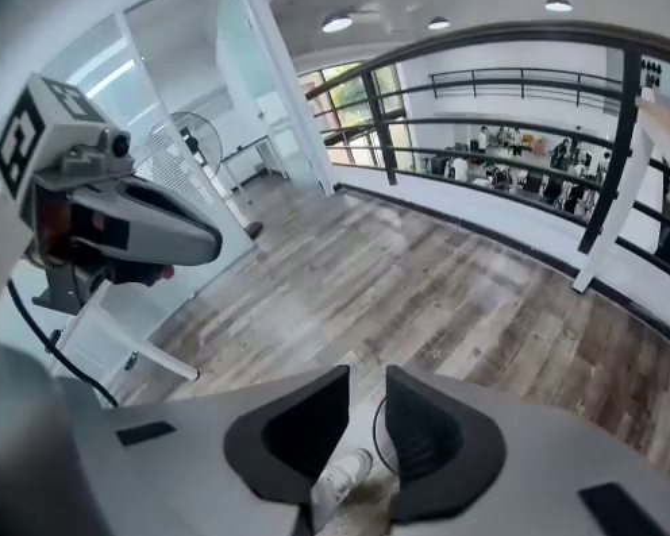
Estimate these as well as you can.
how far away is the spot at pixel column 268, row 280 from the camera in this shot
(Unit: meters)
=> 1.40 meters
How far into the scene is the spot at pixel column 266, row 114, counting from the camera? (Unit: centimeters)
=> 199 centimeters
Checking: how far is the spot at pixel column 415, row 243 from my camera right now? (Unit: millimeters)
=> 1078 millimeters
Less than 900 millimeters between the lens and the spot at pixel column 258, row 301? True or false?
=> False
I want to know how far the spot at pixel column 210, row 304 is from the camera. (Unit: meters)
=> 1.53 meters
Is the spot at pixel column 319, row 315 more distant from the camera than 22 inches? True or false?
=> True
